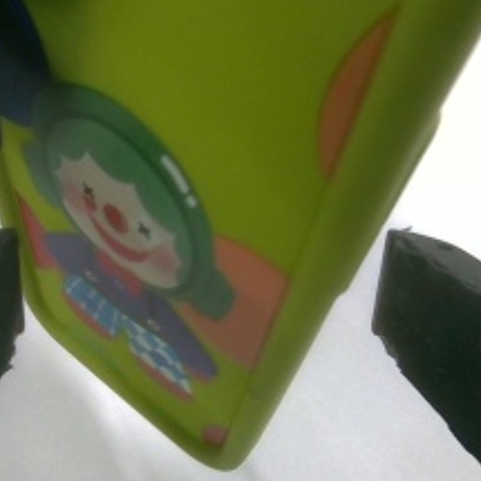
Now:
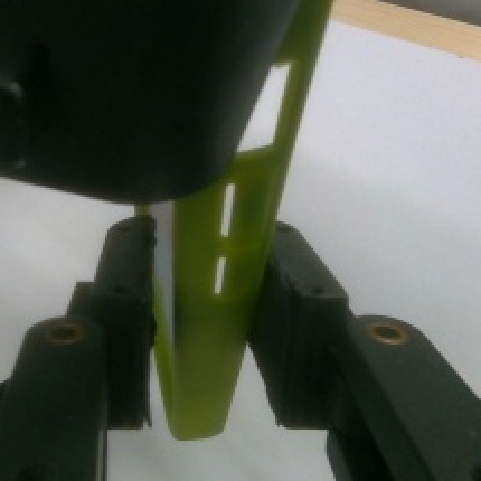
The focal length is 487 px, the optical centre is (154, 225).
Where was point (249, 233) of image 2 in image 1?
moved
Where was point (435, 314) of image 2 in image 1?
out of view
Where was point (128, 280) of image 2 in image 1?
on the gripper
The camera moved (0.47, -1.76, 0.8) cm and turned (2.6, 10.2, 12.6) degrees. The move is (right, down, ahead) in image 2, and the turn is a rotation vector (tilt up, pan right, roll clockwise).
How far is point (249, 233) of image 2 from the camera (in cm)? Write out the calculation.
Same point in image 1: it moved, so can't triangulate
Depth by eye ≈ 8.8 cm
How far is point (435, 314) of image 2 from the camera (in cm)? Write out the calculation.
Same point in image 1: out of view, so can't triangulate
Depth by eye ≈ 19.9 cm
